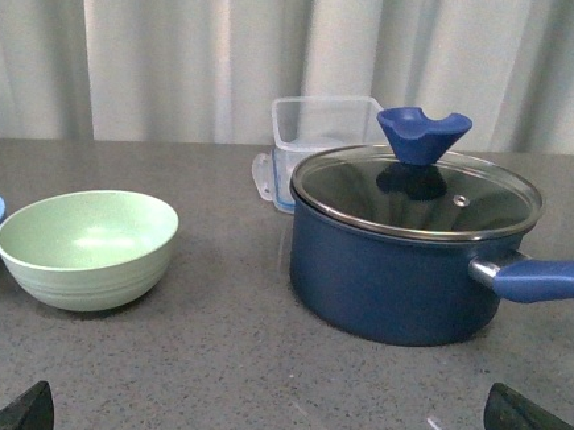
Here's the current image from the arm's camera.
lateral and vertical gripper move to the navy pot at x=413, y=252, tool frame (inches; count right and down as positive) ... (4.3, 3.0)
